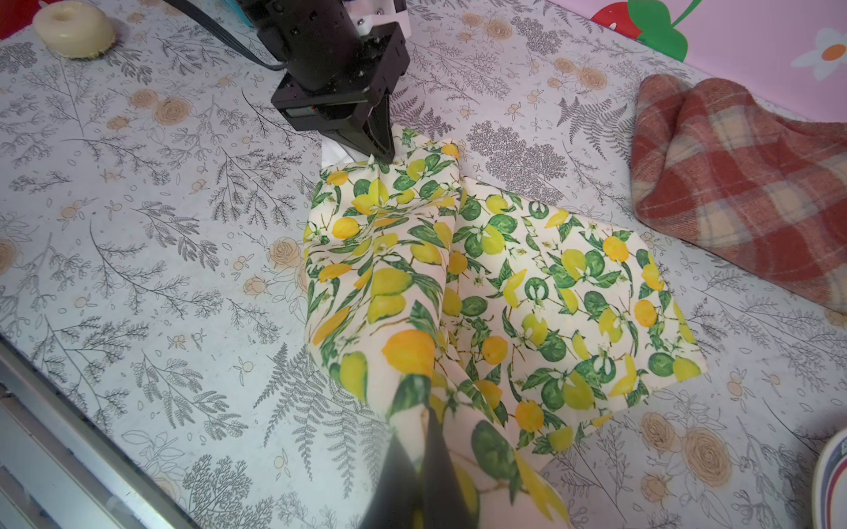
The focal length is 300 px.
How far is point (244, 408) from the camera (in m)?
0.236
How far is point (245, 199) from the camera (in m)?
0.304
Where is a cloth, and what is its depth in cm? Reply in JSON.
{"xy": [492, 309], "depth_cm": 26.6}
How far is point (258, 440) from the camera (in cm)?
22.9
